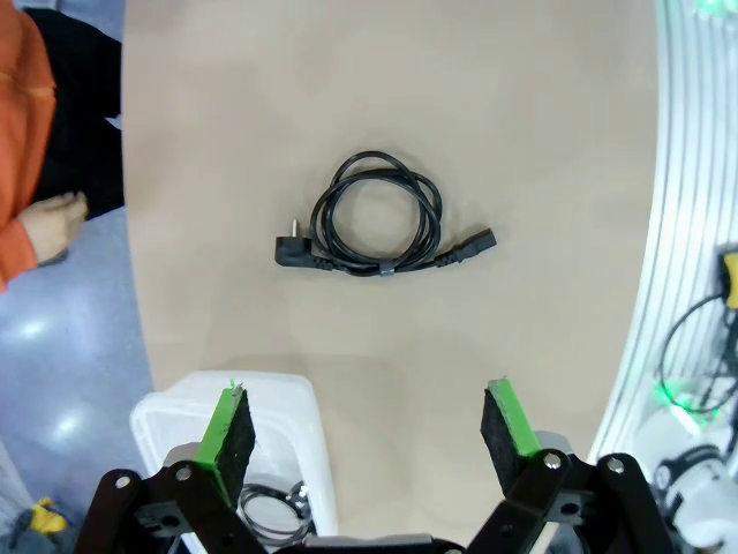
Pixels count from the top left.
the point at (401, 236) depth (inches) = 16.3
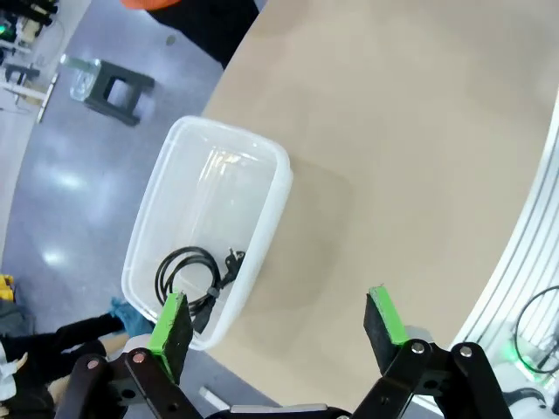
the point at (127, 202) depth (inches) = 71.8
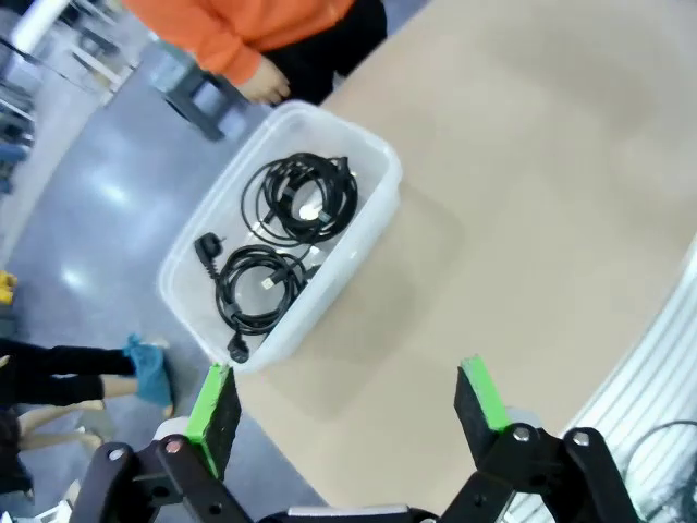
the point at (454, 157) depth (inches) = 21.1
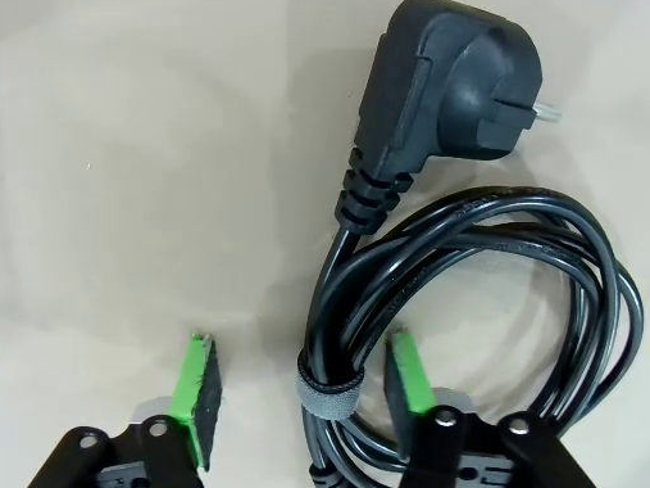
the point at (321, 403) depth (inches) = 5.3
